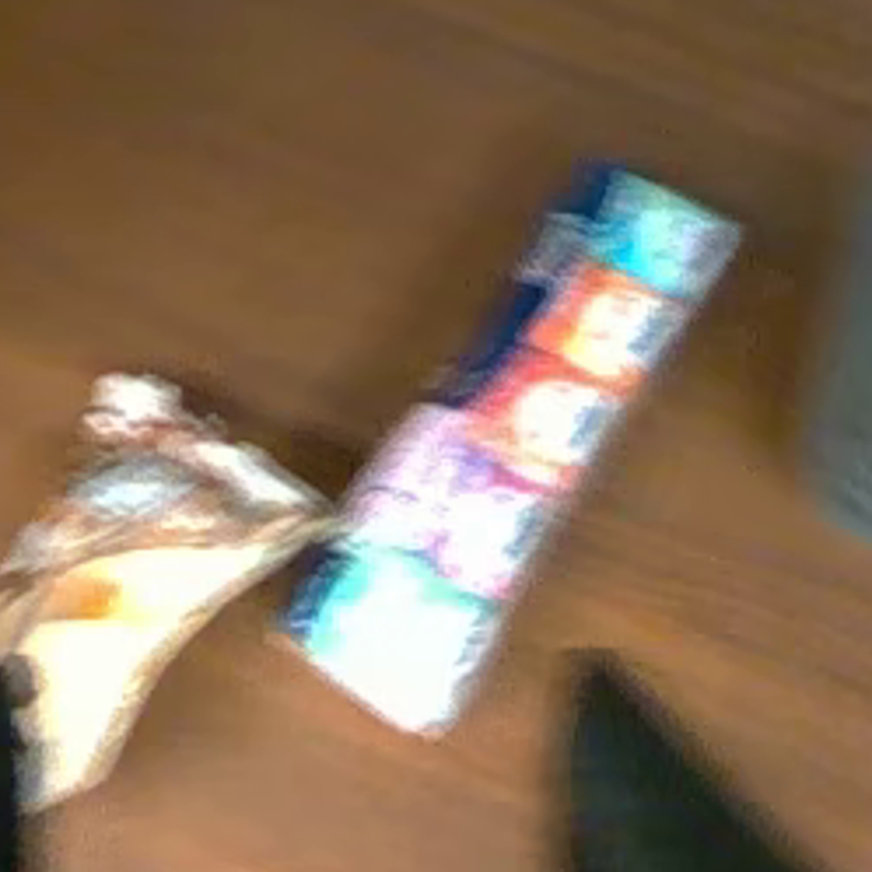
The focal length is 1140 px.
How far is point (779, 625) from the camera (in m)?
0.503
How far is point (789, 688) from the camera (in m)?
0.491
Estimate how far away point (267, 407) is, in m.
0.539
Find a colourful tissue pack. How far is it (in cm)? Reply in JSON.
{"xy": [460, 499], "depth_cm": 46.0}
